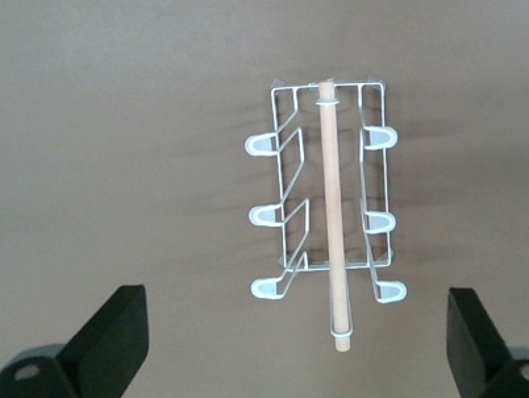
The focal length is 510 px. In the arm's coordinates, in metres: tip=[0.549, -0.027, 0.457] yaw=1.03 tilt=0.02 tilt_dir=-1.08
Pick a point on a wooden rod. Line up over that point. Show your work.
Wooden rod: at (338, 278)
Where the gripper would land: (324, 138)
Offset right in the picture ~ 0.015 m
Offset up in the picture ~ -0.106 m
Picture right, in the arm's axes = (cos(yaw), sin(yaw)) = (cos(1.03), sin(1.03)) = (0.515, 0.857)
Picture up, in the arm's axes = (-sin(yaw), cos(yaw)) = (-0.857, 0.515)
Move = offset right * picture right + offset up * picture up = 0.015 * (0.515, 0.857) + (-0.106) * (-0.857, 0.515) = (0.099, -0.042) m
New position = tip + move = (0.549, -0.027) + (0.099, -0.042) = (0.648, -0.069) m
Distance to move = sqrt(0.099**2 + (-0.042)**2) = 0.108 m
Lined up to begin with (within 0.02 m)? 0.108 >= 0.02, so no
